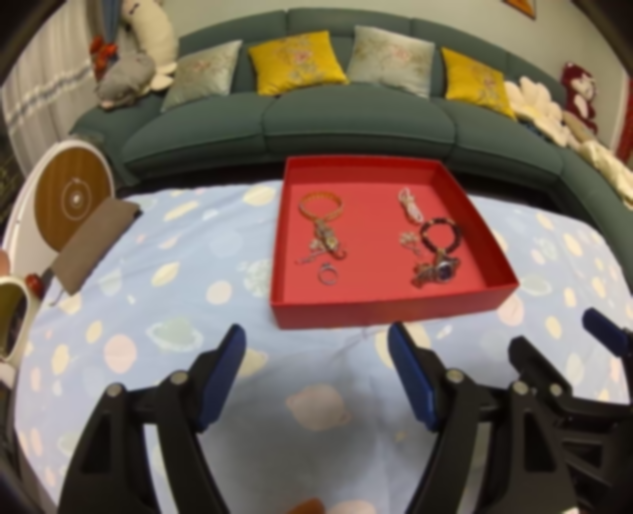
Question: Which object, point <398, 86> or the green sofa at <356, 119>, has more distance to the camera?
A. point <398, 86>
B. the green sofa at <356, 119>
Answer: A

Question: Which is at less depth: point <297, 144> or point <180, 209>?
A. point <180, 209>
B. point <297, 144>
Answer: A

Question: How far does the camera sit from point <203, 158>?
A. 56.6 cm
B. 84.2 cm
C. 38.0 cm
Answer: B

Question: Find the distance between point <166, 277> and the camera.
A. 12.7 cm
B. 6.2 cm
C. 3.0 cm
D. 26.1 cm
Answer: D

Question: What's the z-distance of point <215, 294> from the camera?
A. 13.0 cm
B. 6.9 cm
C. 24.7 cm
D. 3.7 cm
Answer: C

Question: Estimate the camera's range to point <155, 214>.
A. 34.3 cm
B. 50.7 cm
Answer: A

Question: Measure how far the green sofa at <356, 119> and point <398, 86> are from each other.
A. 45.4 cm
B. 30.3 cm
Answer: A

